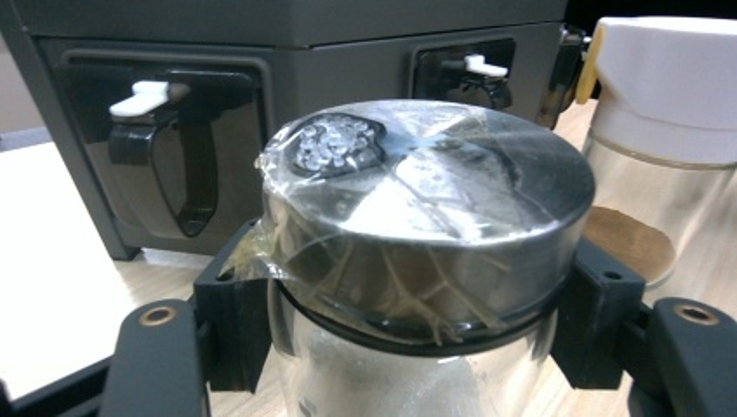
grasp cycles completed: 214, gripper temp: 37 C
Operator: In terms of depth, which comes first from the camera: point <652, 89> or the lid at <426, 209>? Format: JSON
Robot: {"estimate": "lid at <426, 209>"}
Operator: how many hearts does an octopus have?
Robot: Three
Operator: Compute the norm of the vector from point <447, 96> to point <574, 32>. Measure in cm. Format: JSON
Robot: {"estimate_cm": 16.0}
Operator: Report the depth difference of point <574, 32> with respect to point <428, 284>. Measure in cm. Format: JSON
Robot: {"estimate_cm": 22.2}
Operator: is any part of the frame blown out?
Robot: Yes, the left side
Operator: Taking depth into account, what's the distance between the lid at <426, 209> and point <428, 284> in cm? Format: JSON
Robot: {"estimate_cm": 1.1}
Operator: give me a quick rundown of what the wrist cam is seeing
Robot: A black gripper has its jaws on either side of a clear container with a shiny metallic lid, which has clear film or tape stuck on it. Behind it is a dark appliance-like unit with black handles and white tabs, and to the right is another clear container with a white top and something brown inside.
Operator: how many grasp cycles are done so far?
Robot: 214 cycles
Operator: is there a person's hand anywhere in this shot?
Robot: No, none visible
